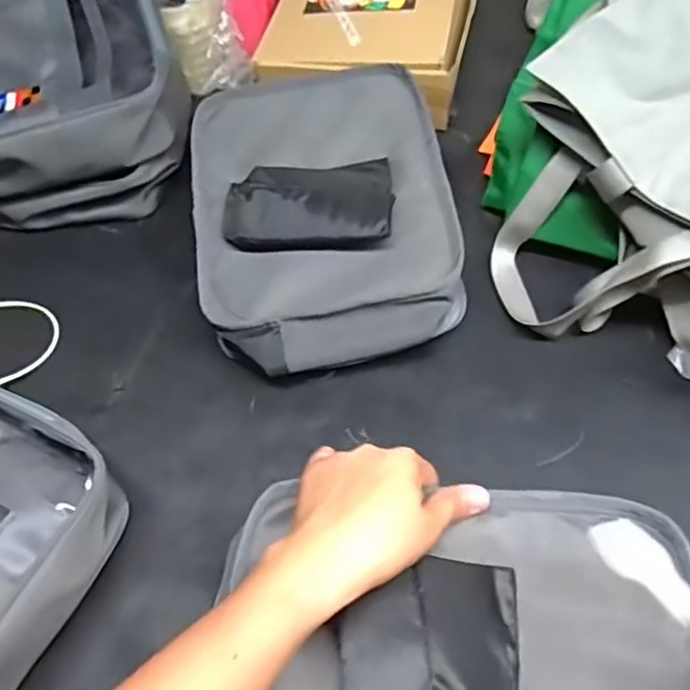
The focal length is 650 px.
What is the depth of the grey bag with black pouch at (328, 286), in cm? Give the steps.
Opposite edges: (328, 74), (328, 368)
True span ≈ 26.6 cm
Span in the image = 368 - 74 = 294 px
Distance from the camera = focal length * true span / span in the image = 650 * 26.6 / 294 = 58.8 cm
